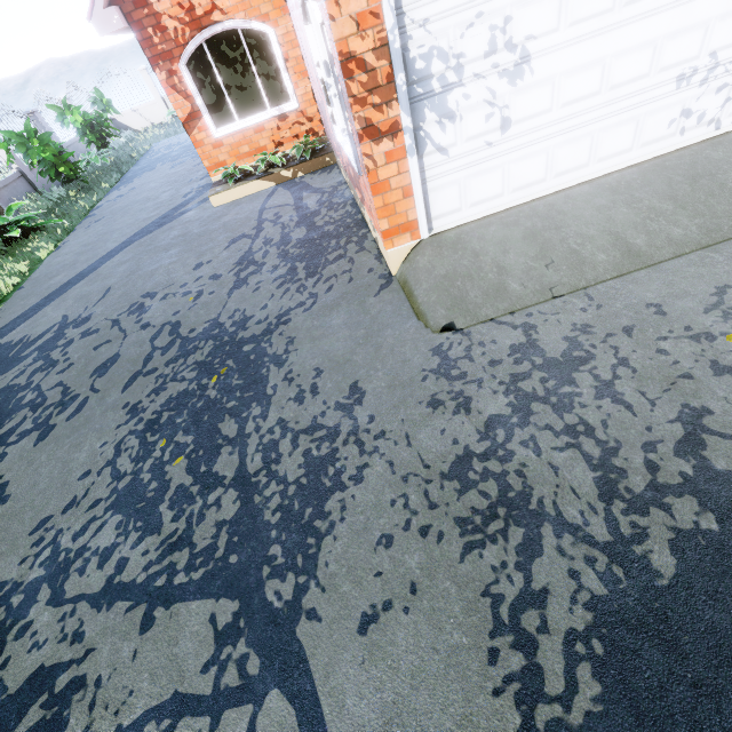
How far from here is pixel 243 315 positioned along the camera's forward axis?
4770 millimetres

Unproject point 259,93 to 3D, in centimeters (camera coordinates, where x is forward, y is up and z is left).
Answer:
(780, 581, 228)

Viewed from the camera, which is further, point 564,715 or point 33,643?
point 33,643

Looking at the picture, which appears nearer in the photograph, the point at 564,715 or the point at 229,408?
the point at 564,715

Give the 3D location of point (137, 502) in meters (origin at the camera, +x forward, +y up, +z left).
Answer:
(3.14, -1.17, 1.96)

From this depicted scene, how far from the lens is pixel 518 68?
11.1ft

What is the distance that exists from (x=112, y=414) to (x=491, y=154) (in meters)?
4.98

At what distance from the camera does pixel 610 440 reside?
2.46 meters

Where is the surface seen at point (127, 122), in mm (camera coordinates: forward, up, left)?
(20281, 13468, 13215)

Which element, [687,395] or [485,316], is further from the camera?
[485,316]

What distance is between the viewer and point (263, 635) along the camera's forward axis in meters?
2.21

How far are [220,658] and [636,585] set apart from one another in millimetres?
2387

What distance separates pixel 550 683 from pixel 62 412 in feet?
17.3

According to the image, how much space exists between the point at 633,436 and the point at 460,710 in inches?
75.2

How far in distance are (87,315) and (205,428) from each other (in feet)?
13.7

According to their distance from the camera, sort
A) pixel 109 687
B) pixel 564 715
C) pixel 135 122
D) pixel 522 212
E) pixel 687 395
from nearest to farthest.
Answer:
pixel 564 715, pixel 109 687, pixel 687 395, pixel 522 212, pixel 135 122

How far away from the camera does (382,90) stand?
10.5ft

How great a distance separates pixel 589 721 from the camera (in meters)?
1.65

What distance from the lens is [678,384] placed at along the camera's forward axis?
2604 mm

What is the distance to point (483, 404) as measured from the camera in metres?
2.91

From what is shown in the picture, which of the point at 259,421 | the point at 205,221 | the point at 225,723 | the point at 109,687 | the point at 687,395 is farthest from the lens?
the point at 205,221

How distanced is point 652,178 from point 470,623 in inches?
183

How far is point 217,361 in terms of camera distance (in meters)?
4.22
